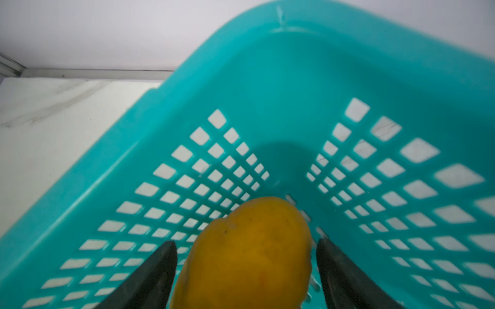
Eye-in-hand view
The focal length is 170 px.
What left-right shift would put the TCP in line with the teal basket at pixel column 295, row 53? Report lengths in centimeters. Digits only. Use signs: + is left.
-1.9
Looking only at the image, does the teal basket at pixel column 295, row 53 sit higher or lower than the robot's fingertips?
higher
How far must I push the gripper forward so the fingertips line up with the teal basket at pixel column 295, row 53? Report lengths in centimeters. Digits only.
0.7
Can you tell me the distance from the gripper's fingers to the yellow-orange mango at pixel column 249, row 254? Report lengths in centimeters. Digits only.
1.2
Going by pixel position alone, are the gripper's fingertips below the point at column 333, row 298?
no
